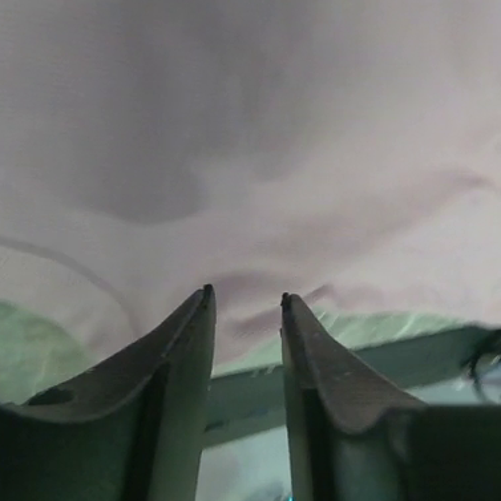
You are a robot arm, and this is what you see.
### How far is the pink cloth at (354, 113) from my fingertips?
2.7 inches.

